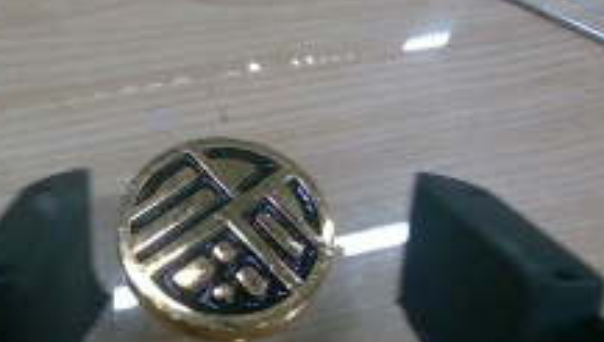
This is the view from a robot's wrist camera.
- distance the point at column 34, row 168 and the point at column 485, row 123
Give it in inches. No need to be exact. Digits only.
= 4
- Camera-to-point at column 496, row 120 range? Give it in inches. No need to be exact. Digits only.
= 6
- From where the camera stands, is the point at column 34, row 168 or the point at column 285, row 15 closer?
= point at column 34, row 168
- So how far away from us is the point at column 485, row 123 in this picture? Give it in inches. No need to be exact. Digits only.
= 6
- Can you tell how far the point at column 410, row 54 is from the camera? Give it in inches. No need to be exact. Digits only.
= 6
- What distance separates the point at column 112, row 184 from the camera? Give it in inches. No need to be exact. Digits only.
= 5
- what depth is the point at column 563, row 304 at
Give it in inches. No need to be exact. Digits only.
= 3
